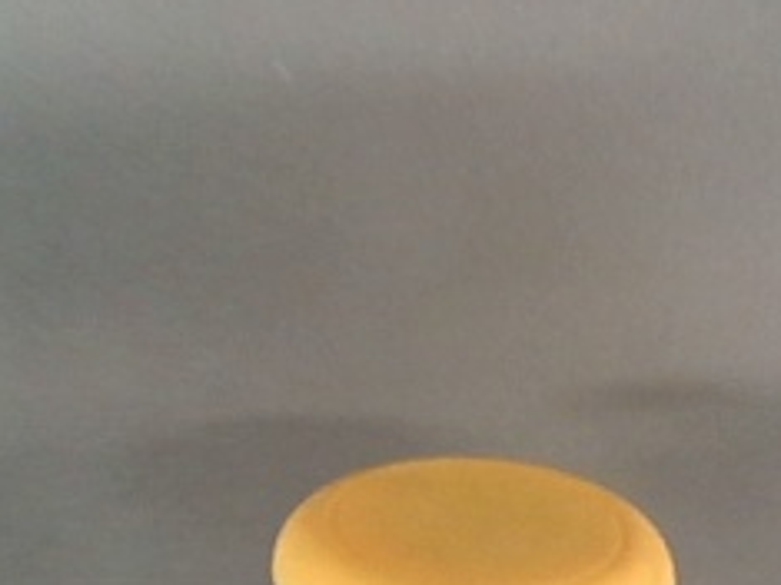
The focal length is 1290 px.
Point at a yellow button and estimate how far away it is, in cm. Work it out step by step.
Pixel: (463, 573)
Opposite edges: (274, 573), (672, 573)
Size in the image = 672 − 274 = 398 px
Real size ≈ 3.7 cm
Distance = focal length × real size / size in the image = 1290 × 3.7 / 398 = 12.0 cm
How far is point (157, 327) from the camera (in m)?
0.173
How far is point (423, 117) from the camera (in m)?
0.162
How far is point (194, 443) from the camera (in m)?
0.179
